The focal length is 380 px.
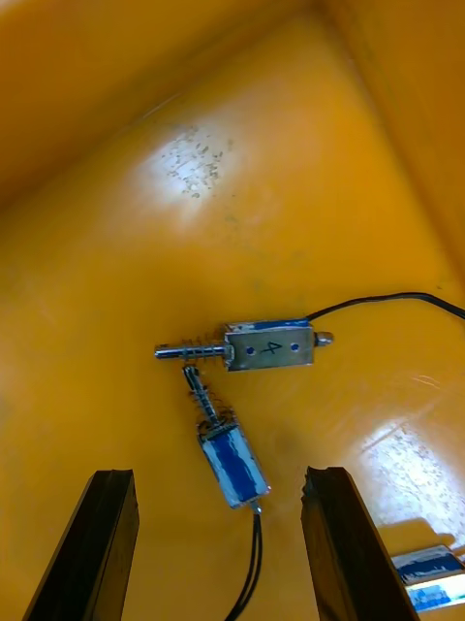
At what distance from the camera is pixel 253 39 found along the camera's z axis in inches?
4.84

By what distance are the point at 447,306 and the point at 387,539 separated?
103 mm

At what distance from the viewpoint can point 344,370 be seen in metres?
0.15

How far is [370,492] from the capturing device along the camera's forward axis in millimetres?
157

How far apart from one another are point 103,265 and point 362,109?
105 mm

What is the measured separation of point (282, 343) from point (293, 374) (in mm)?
25

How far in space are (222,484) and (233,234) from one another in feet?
0.29

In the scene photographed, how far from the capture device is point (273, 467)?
150 mm

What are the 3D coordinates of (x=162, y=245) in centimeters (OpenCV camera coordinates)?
(-2.1, -1.9, 13.1)

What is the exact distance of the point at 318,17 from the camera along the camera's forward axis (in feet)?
0.41

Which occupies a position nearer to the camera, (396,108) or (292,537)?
(396,108)

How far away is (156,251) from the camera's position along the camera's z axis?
0.13m

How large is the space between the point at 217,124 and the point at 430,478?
165 mm

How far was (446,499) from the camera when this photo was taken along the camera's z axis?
0.533 feet

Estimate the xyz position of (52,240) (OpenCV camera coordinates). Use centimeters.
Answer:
(-5.7, -2.0, 12.7)

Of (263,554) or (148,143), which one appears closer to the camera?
(148,143)

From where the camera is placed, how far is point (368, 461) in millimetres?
155

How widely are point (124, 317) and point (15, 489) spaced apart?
0.250 feet

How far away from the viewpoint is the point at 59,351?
133 millimetres

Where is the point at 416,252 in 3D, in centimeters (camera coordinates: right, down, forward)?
(7.3, -1.8, 14.3)
